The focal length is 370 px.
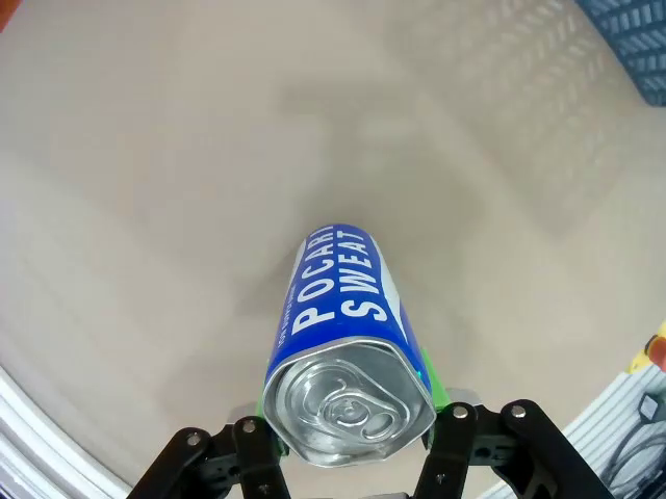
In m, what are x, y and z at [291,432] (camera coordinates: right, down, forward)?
(-0.014, 0.049, 0.104)

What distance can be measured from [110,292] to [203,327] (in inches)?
2.95

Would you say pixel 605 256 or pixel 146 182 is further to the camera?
pixel 605 256

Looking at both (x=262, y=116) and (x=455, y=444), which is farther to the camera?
(x=262, y=116)

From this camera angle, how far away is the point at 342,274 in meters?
0.135

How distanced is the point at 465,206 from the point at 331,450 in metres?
0.175

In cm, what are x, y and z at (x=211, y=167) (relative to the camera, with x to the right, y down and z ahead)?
(-7.9, -6.3, 21.7)

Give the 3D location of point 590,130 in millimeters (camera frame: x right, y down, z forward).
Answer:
(180, -100, 216)

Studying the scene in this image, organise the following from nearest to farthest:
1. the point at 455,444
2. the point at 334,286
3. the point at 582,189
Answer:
1. the point at 455,444
2. the point at 334,286
3. the point at 582,189

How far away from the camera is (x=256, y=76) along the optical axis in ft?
0.668

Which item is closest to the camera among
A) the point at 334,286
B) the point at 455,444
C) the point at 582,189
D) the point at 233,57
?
the point at 455,444

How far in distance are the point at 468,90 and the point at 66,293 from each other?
0.319 m

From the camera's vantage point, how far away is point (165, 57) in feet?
0.646

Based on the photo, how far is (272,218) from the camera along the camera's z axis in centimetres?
22.6

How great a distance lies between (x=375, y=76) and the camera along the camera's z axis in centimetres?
20.6

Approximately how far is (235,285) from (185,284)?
0.035 meters

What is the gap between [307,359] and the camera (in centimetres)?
9.7

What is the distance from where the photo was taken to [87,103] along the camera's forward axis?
20.0 centimetres

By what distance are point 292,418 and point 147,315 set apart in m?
0.184

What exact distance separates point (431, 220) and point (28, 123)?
30.6 centimetres

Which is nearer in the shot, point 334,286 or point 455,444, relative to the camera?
point 455,444

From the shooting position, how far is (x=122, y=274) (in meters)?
0.232

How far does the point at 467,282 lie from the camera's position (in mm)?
241
